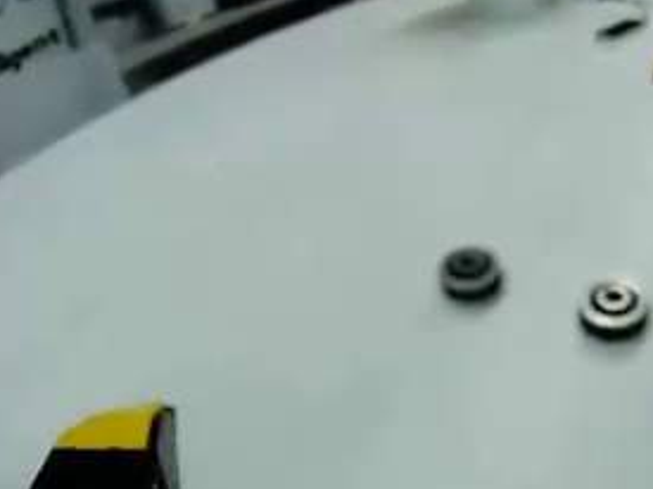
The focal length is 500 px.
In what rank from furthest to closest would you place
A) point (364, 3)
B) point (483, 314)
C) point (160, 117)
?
point (364, 3), point (160, 117), point (483, 314)

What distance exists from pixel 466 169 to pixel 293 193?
17.4 centimetres

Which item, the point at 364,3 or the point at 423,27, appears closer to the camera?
the point at 423,27

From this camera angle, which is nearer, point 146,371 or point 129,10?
point 146,371

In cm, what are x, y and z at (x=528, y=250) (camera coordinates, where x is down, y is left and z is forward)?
(0.6, -14.5, 34.5)

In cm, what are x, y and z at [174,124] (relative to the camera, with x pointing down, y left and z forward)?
(-19.2, 26.5, 82.0)

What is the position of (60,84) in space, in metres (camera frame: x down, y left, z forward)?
(-0.374, 0.717, 1.144)

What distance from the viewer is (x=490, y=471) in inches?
8.99

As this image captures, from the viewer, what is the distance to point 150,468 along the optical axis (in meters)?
0.086

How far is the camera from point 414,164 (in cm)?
48.8

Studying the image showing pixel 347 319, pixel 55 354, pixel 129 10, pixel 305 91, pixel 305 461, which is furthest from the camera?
pixel 129 10

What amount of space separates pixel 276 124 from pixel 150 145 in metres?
0.231

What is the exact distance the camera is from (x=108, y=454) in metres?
0.089

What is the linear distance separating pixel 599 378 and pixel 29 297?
543 mm

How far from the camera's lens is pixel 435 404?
272mm

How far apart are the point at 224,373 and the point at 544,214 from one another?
0.883ft

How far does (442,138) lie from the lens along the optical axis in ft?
1.703

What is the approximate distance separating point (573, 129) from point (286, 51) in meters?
0.740

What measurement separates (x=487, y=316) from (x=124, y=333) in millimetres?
292

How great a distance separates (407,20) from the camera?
1.009 metres

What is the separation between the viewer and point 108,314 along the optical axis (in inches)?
16.97

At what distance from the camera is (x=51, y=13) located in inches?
82.53

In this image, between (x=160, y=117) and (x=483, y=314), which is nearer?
(x=483, y=314)
